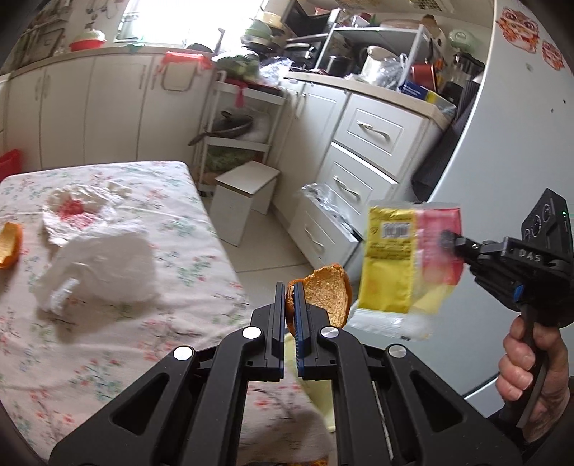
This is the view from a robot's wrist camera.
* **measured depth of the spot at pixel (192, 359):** 6.2 centimetres.
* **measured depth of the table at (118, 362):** 11.4 centimetres.
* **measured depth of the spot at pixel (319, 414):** 14.1 centimetres.
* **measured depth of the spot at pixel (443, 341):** 33.6 centimetres.
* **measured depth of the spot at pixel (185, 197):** 33.1 centimetres.
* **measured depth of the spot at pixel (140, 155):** 103.5 centimetres.
